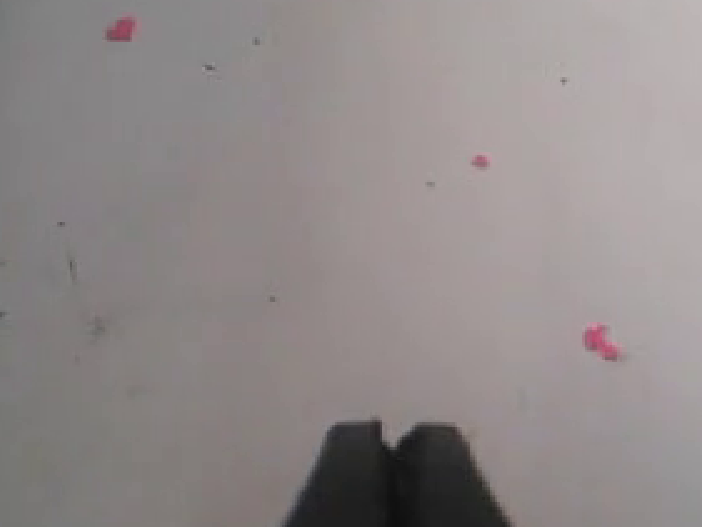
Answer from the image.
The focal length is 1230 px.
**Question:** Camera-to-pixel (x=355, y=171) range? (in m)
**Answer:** 0.296

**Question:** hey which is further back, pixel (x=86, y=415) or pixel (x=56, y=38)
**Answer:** pixel (x=56, y=38)

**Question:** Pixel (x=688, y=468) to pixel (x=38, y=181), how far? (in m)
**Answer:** 0.157

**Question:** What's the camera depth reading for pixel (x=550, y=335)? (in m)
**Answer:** 0.270

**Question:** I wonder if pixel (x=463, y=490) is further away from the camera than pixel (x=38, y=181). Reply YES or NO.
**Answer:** NO

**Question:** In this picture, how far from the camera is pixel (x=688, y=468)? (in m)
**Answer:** 0.252

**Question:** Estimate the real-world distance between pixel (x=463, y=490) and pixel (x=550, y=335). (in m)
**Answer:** 0.171

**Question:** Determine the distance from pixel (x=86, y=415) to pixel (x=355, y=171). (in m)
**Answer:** 0.089

